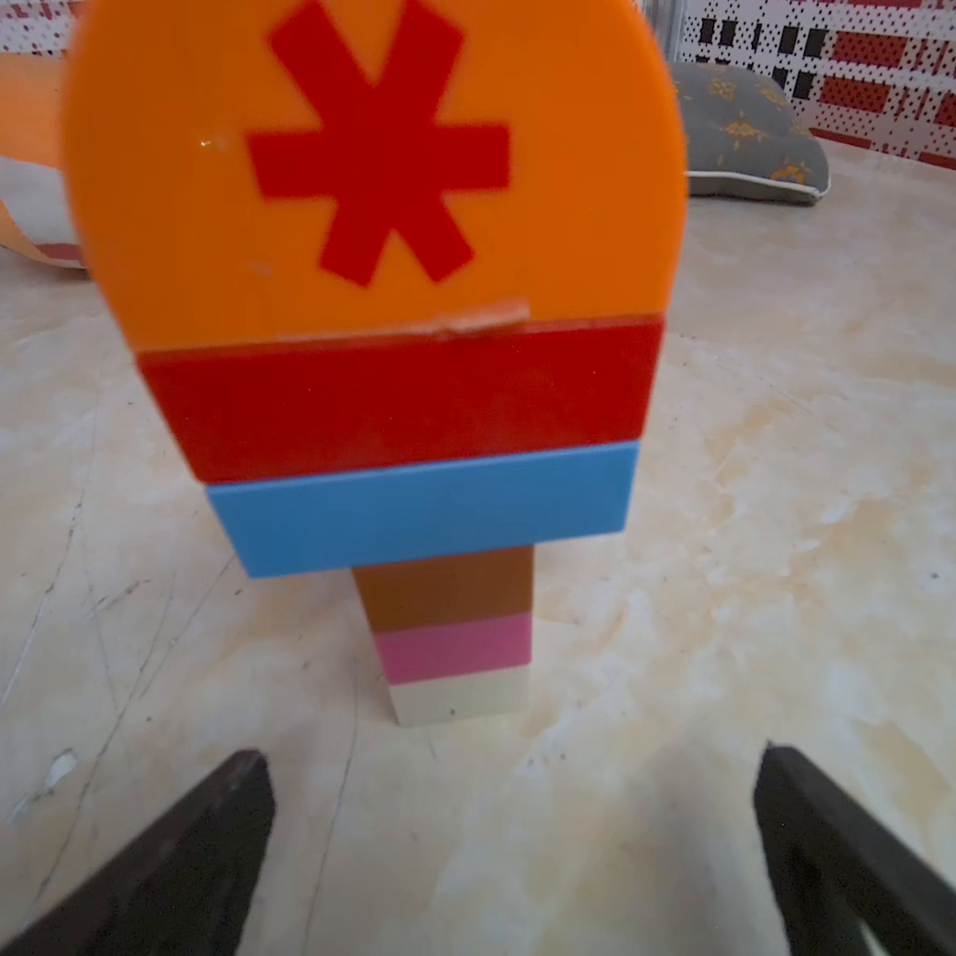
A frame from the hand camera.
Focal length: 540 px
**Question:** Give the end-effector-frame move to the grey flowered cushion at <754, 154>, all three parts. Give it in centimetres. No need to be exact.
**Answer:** 16 cm to the right, 10 cm up, 35 cm forward.

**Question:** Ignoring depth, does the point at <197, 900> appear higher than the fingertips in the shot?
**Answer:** No.

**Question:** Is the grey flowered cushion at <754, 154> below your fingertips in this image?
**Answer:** No.

